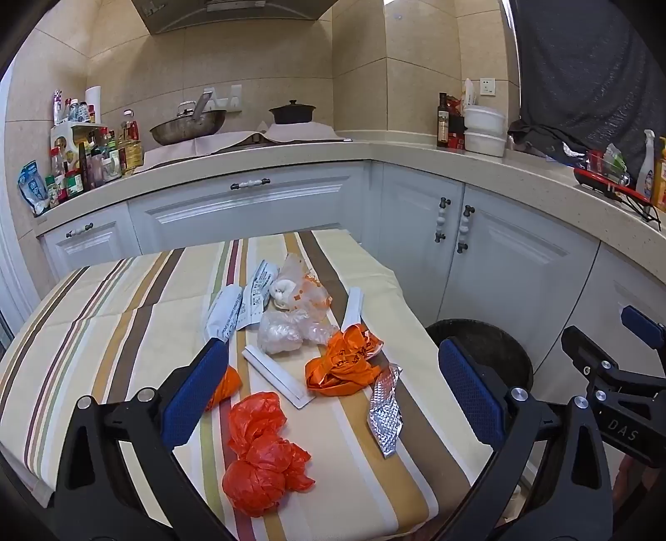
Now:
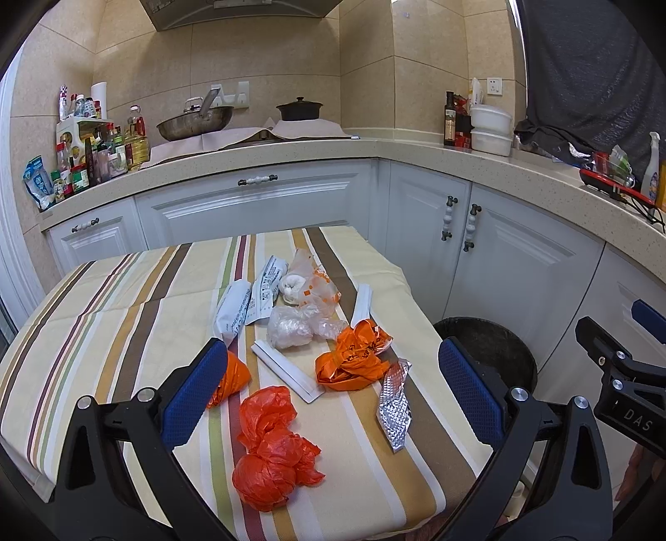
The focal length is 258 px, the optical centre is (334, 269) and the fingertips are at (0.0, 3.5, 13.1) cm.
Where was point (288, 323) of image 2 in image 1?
[277, 328]
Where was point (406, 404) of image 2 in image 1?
[397, 409]
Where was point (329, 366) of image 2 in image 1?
[318, 372]
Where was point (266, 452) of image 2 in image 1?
[255, 458]
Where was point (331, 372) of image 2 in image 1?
[320, 377]
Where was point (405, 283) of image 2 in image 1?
[397, 286]
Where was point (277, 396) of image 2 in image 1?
[266, 402]
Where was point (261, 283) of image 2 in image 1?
[252, 288]
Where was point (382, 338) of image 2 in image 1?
[372, 343]
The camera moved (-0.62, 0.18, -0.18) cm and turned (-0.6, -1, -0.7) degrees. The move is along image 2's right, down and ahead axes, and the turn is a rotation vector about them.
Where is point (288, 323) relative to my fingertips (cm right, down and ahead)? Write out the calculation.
Same point in image 1: (277, 328)
Lens distortion: small
Without the rotation = (277, 328) rotated by (0.6, 1, 0.7) degrees = (281, 324)
Shift in x = 281 - 288 = -7 px, too small to triangulate
Depth by eye ≈ 24.2 cm
Right of the camera ≈ -4.4 cm
Down from the camera ≈ 5.2 cm
From the fingertips = (right, down, depth) - fingertips = (-4.4, 5.2, 24.2) - (0.0, 3.5, 13.1) = (-4.4, 1.7, 11.1) cm
Would closing now pinch that exact spot? no
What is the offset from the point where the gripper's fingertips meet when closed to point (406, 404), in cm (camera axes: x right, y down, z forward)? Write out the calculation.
Same point in image 1: (397, 409)
Lens distortion: too large to triangulate
Depth by eye ≈ 18.4 cm
Right of the camera ≈ 5.9 cm
Down from the camera ≈ 11.1 cm
From the fingertips = (right, down, depth) - fingertips = (5.9, 11.1, 18.4) - (0.0, 3.5, 13.1) = (5.9, 7.6, 5.3) cm
Would closing now pinch that exact spot? no
